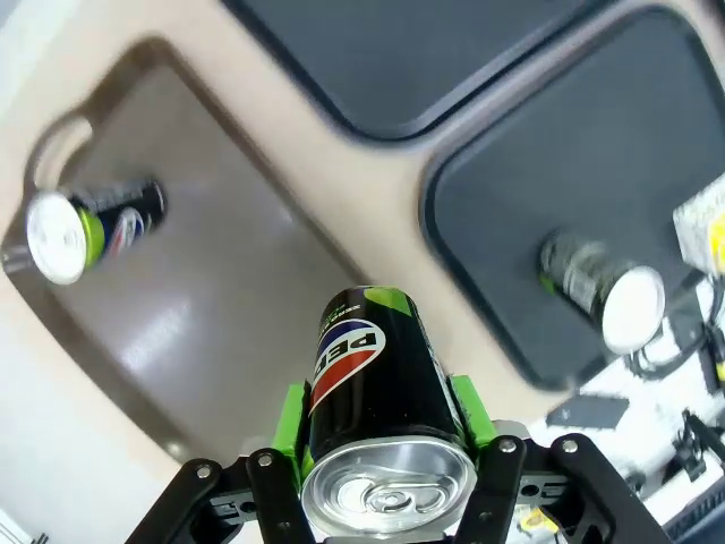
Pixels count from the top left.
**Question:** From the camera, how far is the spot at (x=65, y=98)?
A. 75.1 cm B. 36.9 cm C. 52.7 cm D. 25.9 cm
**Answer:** D. 25.9 cm

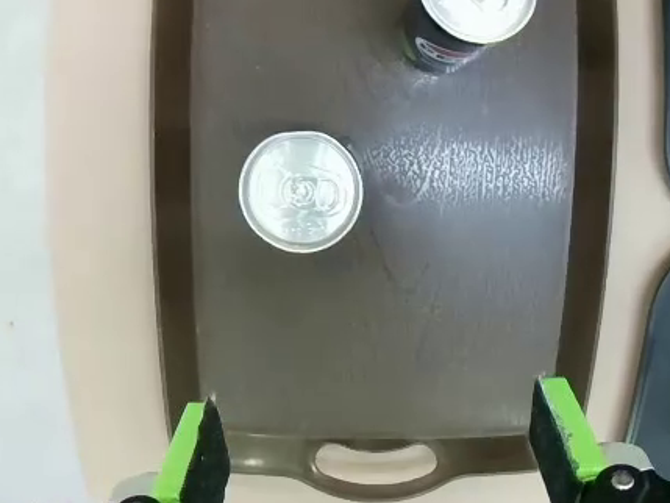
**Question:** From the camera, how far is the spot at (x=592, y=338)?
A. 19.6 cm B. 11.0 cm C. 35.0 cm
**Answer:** C. 35.0 cm

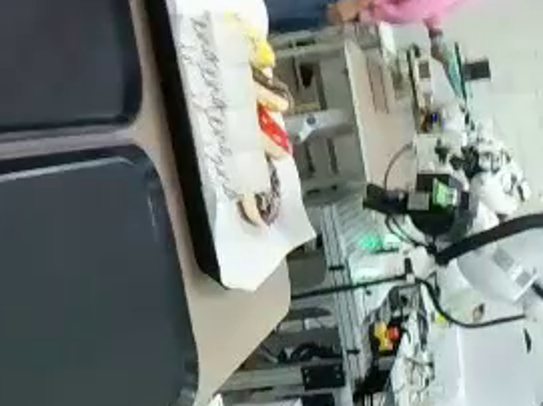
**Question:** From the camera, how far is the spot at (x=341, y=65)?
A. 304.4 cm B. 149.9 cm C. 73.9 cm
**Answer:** A. 304.4 cm

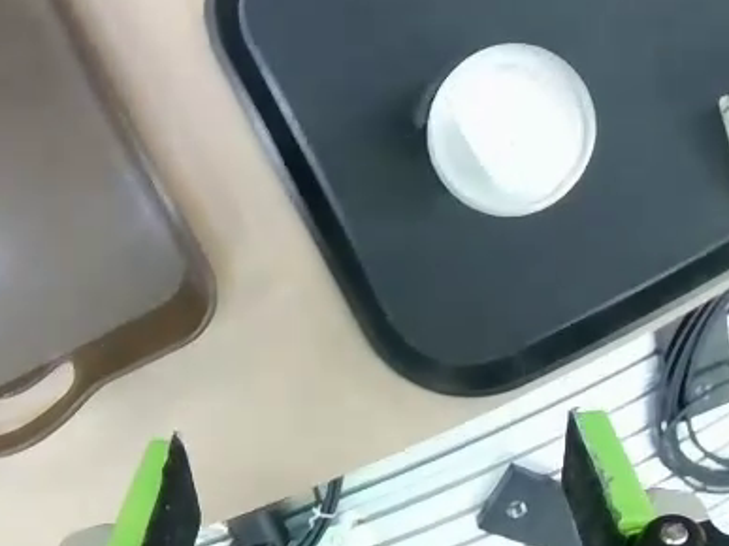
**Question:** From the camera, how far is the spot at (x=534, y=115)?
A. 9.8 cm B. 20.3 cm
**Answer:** B. 20.3 cm

